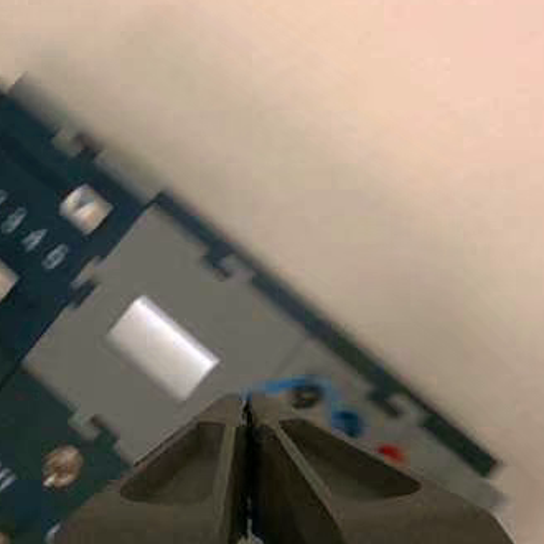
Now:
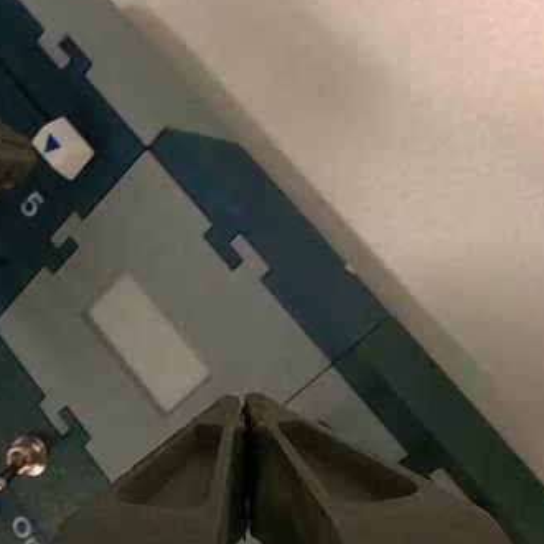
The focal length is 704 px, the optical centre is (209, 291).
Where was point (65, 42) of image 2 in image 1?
[78, 136]
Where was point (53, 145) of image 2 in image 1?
[80, 204]
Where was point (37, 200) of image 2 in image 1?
[63, 251]
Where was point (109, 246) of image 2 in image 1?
[123, 279]
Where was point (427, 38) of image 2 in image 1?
[317, 137]
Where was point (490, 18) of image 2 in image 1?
[356, 121]
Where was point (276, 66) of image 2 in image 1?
[210, 164]
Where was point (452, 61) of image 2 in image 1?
[336, 150]
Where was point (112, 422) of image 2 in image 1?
[137, 420]
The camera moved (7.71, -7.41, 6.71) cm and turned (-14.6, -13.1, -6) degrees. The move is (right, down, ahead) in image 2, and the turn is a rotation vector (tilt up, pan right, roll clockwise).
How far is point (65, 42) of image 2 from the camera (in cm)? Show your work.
Same point in image 1: (78, 136)
Lens distortion: small
Without the rotation = (78, 136) rotated by (14.6, 13.1, 6) degrees = (265, -70)
Parallax in x = 265 − 65 = 200 px
Pixels from centre = 265 − 209 = 56 px
Depth = (focal length × move right − pixels from centre × move ahead) ÷ parallax = (704 × 7.71 − 56 × 6.71) ÷ 200 = (5427.84 − 375.76) ÷ 200 = 5052.08 ÷ 200 = 25.3 cm
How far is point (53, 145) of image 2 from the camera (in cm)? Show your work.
Same point in image 1: (80, 204)
Lens distortion: small
Without the rotation = (80, 204) rotated by (14.6, 13.1, 6) degrees = (260, 8)
Parallax in x = 260 − 53 = 207 px
Pixels from centre = 260 − 209 = 51 px
Depth = (focal length × move right − pixels from centre × move ahead) ÷ parallax = (704 × 7.71 − 51 × 6.71) ÷ 207 = (5427.84 − 342.21) ÷ 207 = 5085.63 ÷ 207 = 24.6 cm
